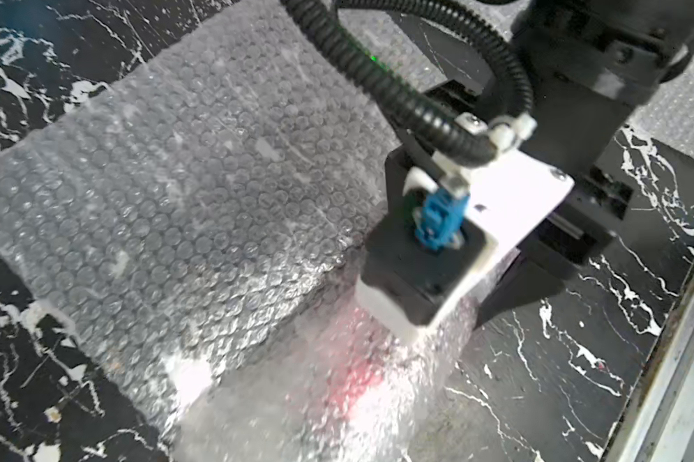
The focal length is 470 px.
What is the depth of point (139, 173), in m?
0.280
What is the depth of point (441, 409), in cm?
28.6
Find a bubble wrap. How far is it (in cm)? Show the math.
Location: (174, 212)
Opposite edges: (105, 90), (299, 306)
Apparent span = √((299 - 105)² + (306 - 90)²) = 290 px
True span ≈ 17.2 cm
Distance = focal length · true span / apparent span = 470 · 17.2 / 290 = 27.9 cm
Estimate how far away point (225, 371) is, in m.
0.260
